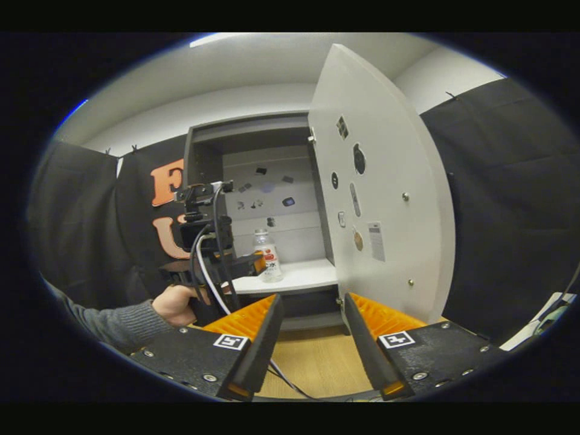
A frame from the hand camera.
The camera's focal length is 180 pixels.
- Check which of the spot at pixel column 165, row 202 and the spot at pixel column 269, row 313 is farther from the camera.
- The spot at pixel column 165, row 202.
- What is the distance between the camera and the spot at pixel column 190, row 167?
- ~45.6 cm.
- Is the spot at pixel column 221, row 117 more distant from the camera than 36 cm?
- Yep.
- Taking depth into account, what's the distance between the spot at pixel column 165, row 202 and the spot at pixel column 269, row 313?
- ~91.4 cm.
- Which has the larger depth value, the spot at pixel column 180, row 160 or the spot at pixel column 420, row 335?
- The spot at pixel column 180, row 160.
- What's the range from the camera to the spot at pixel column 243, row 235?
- ~78.9 cm.
